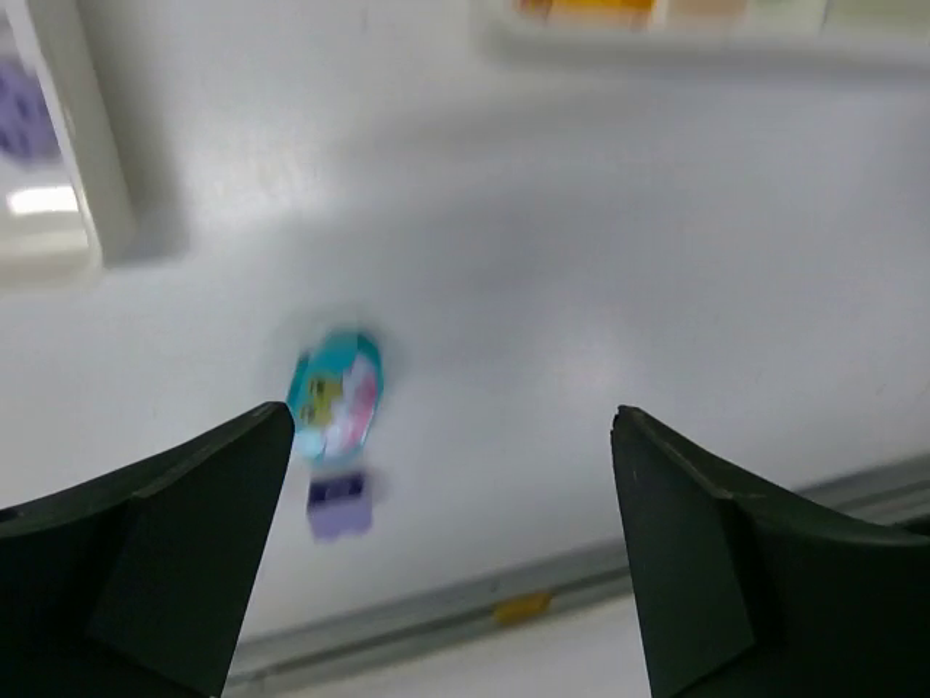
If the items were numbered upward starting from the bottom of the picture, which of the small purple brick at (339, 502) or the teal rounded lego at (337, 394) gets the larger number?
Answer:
the teal rounded lego
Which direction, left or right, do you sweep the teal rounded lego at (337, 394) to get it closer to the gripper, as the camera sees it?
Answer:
right
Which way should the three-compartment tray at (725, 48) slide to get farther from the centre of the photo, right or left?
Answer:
right
